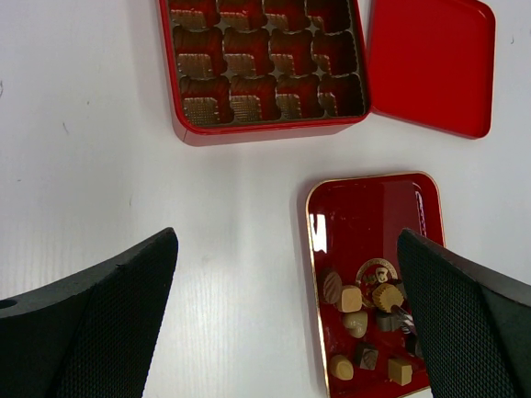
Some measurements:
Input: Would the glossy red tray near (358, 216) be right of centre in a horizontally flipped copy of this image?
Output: no
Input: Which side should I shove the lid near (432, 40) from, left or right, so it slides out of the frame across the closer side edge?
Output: left
